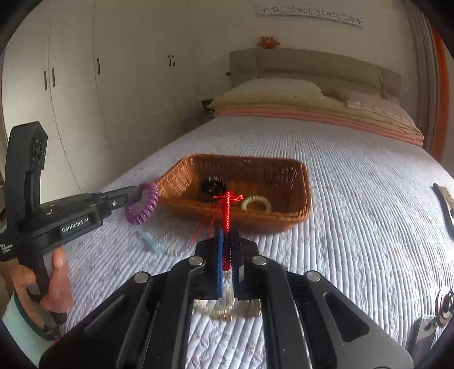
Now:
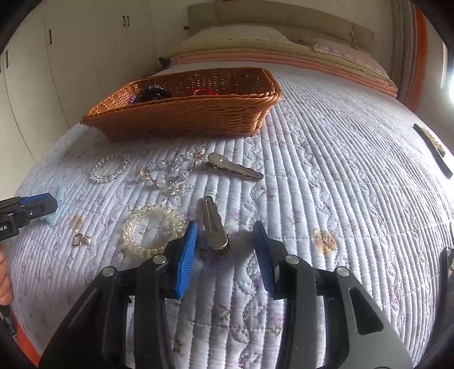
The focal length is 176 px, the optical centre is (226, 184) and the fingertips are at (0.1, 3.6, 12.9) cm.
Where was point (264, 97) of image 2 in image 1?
[298, 216]
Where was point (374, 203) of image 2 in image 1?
[362, 287]
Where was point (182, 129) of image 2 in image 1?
[235, 223]
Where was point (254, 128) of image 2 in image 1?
[288, 228]
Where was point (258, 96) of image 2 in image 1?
[294, 216]
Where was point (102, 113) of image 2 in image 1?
[170, 199]
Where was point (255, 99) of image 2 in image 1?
[291, 219]
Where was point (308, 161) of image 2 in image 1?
[322, 255]
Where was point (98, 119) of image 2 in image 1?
[167, 203]
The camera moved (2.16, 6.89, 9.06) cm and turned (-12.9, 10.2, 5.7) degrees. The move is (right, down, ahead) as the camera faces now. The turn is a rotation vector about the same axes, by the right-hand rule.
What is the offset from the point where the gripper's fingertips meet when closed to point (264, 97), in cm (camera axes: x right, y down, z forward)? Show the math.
Match in image 1: (298, 216)
Lens distortion: too large to triangulate
Depth ≈ 15.3 cm
Right of the camera ≈ 3.7 cm
Down from the camera ≈ -8.5 cm
From the fingertips = (right, down, depth) - fingertips = (3.7, -8.5, 15.3) - (0.1, 3.6, 12.9) = (3.6, -12.1, 2.4) cm
Would closing now pinch that exact spot? no
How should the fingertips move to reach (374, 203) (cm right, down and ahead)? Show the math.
Match in image 1: (362, 287)
Lens distortion: too large to triangulate
Depth ≈ 13.5 cm
Right of the camera ≈ 15.7 cm
Down from the camera ≈ 1.9 cm
From the fingertips = (right, down, depth) - fingertips = (15.7, 1.9, 13.5) - (0.1, 3.6, 12.9) = (15.6, -1.7, 0.6) cm
Would closing now pinch that exact spot? no
